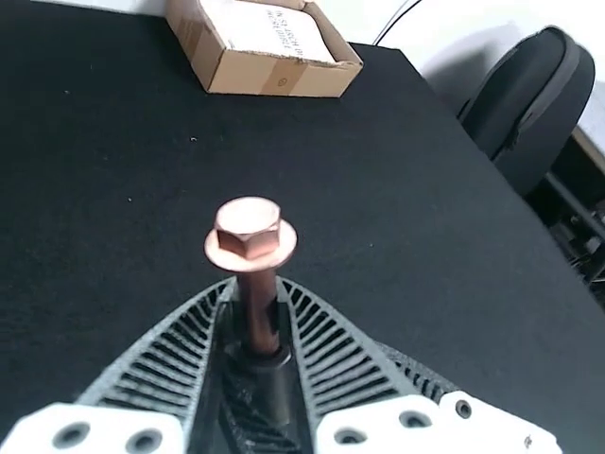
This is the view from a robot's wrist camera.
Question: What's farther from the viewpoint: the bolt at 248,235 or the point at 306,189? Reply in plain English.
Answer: Of the bolt at 248,235 and the point at 306,189, the more distant from the viewpoint is the point at 306,189.

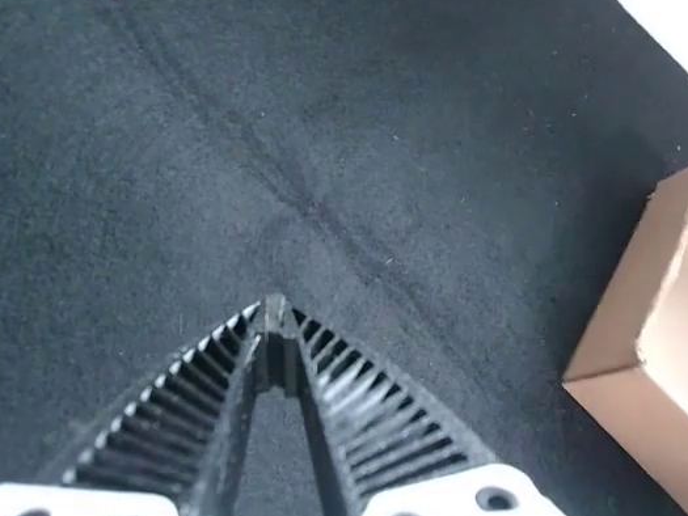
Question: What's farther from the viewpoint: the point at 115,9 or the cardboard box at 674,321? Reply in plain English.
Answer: Of the point at 115,9 and the cardboard box at 674,321, the more distant from the viewpoint is the cardboard box at 674,321.

